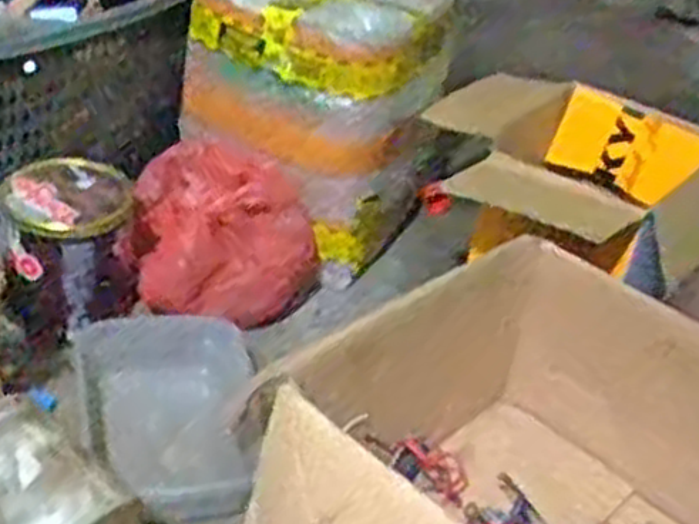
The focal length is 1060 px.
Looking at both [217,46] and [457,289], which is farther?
[217,46]

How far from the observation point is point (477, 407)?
3.570 ft

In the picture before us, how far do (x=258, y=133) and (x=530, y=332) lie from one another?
0.406m

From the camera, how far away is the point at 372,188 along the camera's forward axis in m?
1.249

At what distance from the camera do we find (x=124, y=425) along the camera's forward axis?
1.025 meters

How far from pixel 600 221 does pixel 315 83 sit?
1.136 ft

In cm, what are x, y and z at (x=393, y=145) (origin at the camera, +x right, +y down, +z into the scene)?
(5.1, -13.6, 123.9)

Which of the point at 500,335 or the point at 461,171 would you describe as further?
the point at 461,171

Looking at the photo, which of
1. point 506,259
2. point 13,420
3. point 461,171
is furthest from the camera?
point 461,171

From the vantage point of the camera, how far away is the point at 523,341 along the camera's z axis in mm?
1043

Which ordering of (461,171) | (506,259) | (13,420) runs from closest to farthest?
(13,420), (506,259), (461,171)

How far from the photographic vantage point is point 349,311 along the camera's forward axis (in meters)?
1.254

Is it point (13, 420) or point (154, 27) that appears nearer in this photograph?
point (13, 420)

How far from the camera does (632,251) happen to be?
1110mm

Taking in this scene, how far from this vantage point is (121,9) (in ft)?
4.016

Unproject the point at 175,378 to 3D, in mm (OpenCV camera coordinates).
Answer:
(-173, 115, 1050)

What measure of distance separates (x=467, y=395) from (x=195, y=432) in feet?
0.902

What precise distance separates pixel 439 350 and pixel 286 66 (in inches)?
14.45

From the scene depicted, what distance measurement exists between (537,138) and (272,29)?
1.336 feet

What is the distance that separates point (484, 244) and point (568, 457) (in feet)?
0.857

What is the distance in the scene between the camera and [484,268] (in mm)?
1016

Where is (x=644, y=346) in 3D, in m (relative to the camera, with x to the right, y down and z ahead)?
(0.266, 0.076, 0.995)

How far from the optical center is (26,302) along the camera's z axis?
112.0cm
